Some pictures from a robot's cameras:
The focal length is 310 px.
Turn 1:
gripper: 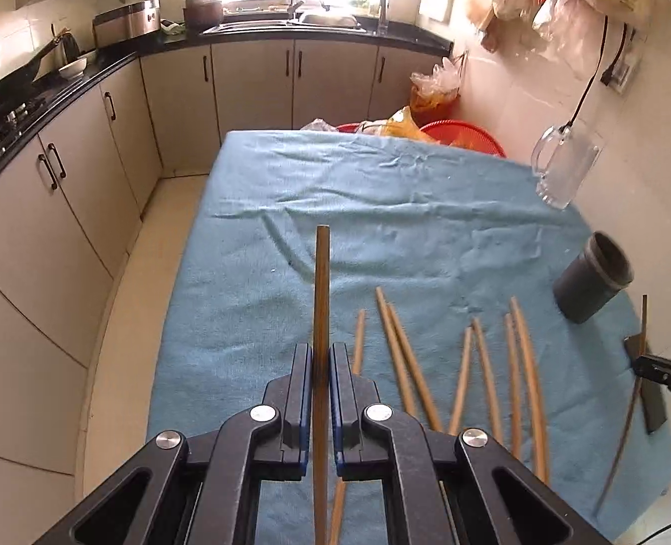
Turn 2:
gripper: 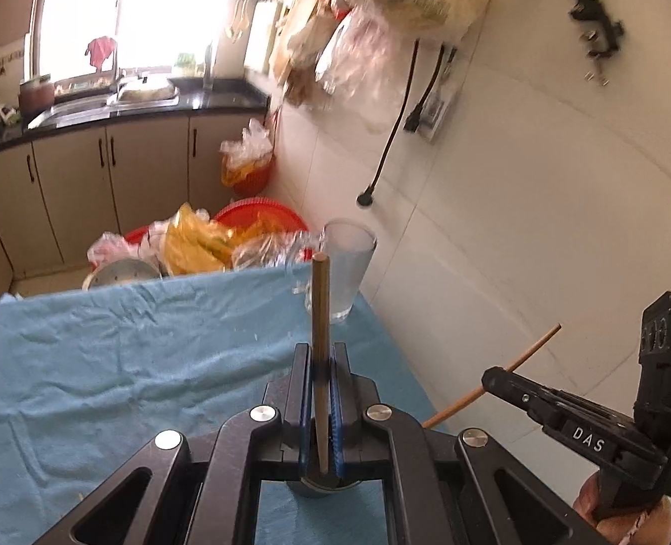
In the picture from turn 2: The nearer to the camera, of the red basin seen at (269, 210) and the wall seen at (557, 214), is the wall.
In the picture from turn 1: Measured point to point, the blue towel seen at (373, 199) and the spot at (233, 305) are 9.1 inches apart.
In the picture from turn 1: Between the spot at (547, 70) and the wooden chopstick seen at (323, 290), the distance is 38.5 inches.
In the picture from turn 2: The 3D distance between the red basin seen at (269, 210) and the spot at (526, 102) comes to 29.3 inches.
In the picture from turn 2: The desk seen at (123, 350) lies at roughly 13.9 inches from the camera.
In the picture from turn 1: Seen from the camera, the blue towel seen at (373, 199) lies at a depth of 15.9 inches.
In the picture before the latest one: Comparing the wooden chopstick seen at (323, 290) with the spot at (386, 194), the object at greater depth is the spot at (386, 194).
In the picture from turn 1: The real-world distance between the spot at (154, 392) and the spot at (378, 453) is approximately 8.9 inches.
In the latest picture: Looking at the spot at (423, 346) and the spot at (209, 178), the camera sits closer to the spot at (423, 346).
